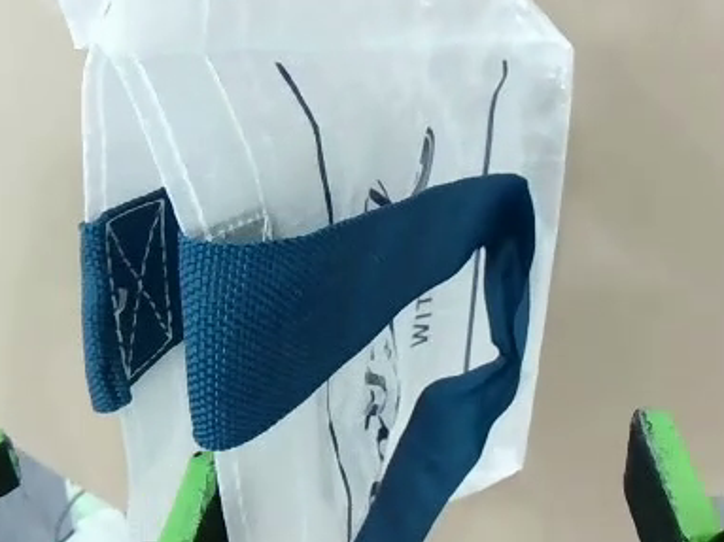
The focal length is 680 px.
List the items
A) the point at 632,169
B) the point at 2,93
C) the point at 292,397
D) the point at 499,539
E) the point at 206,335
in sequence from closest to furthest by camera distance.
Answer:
1. the point at 206,335
2. the point at 292,397
3. the point at 632,169
4. the point at 499,539
5. the point at 2,93

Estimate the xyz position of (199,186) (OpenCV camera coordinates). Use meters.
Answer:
(-0.027, -0.014, 0.112)

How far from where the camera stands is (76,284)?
523 millimetres

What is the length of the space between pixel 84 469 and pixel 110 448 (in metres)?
0.061

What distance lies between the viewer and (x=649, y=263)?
0.328 meters

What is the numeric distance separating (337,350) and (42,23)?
0.451 m

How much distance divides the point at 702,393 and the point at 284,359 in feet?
0.954

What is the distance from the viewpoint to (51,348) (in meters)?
0.567

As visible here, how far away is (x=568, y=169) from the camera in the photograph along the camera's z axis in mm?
333

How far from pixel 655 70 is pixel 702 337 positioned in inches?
5.44

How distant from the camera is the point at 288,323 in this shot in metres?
0.122

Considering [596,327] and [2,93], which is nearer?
[596,327]

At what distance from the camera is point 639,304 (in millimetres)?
336

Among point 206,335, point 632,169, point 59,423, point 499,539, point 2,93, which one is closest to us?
point 206,335

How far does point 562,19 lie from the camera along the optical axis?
312 millimetres

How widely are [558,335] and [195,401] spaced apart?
0.935 ft

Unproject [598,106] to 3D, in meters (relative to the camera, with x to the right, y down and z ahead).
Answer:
(0.117, -0.081, 0.318)

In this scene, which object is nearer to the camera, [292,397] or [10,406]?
[292,397]

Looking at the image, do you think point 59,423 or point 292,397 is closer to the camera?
point 292,397

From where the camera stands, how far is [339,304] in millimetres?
140

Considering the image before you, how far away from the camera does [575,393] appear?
1.199 feet

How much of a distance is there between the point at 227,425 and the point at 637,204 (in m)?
0.272

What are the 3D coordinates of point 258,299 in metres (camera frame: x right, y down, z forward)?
(-0.017, 0.005, 0.112)
